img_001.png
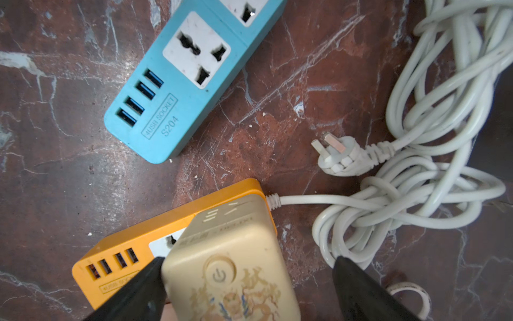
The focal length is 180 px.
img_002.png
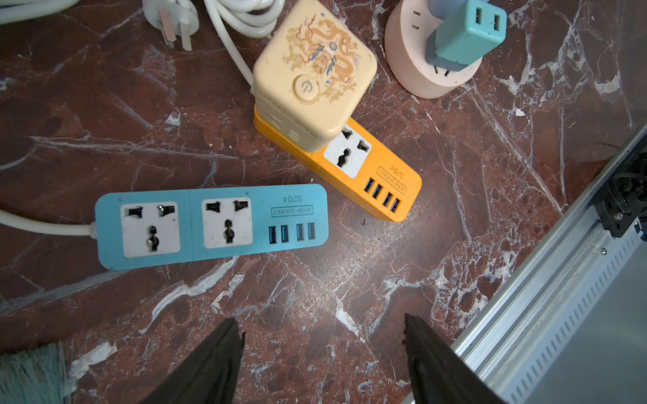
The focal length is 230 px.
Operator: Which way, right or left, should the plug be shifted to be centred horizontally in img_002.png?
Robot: Right
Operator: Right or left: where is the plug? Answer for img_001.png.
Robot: Right
